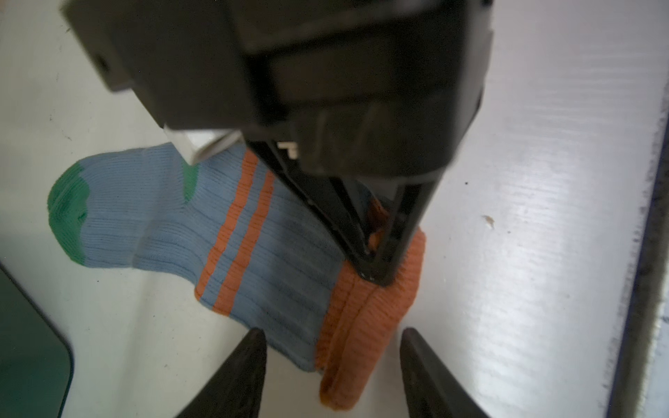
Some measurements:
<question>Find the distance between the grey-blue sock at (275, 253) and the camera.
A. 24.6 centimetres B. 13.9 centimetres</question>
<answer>B.</answer>
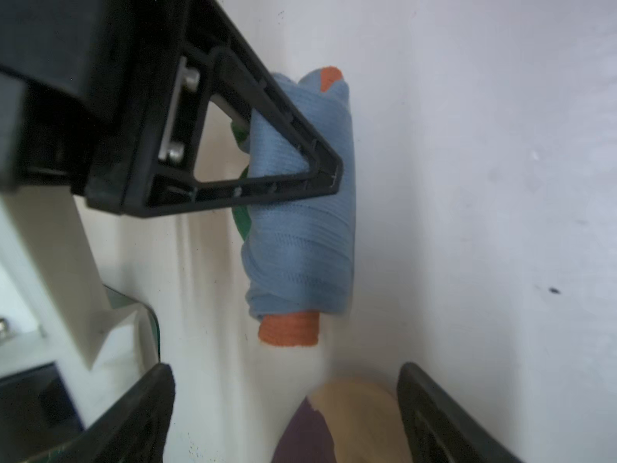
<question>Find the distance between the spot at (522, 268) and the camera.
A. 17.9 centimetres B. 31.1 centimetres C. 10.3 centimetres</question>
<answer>C.</answer>
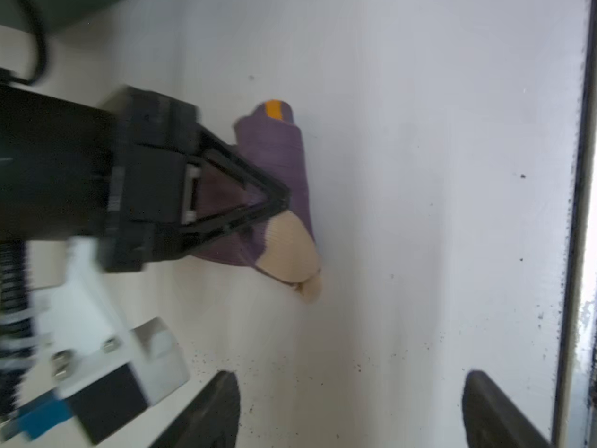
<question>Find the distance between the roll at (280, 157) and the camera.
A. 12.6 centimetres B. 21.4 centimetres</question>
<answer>B.</answer>
